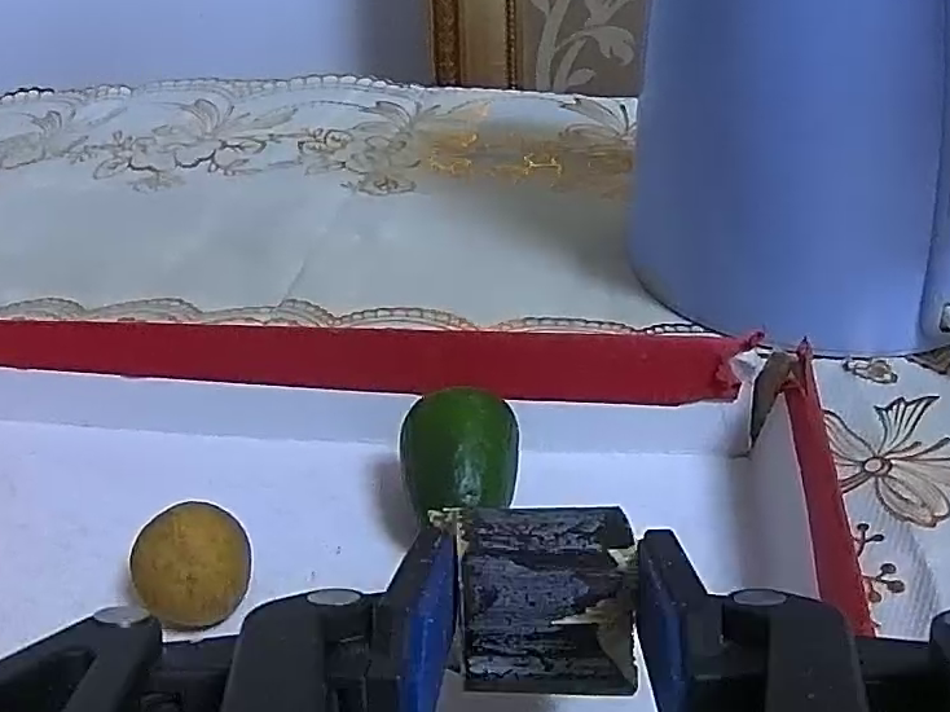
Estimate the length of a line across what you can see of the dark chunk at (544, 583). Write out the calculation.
Actual size ≈ 2.6 cm
Edge pixels: (543, 508), (546, 695)
Size in the image = √((546 − 543)² + (695 − 508)²) = 187 px
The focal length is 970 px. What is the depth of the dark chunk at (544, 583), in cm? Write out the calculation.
Depth = focal length × actual size / size in the image = 970 × 2.6 / 187 = 13.5 cm
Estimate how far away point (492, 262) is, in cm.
38.5
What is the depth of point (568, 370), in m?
0.262
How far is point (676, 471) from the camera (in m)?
0.259
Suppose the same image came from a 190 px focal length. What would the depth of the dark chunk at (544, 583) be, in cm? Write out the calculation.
Depth = focal length × actual size / size in the image = 190 × 2.6 / 187 = 2.6 cm
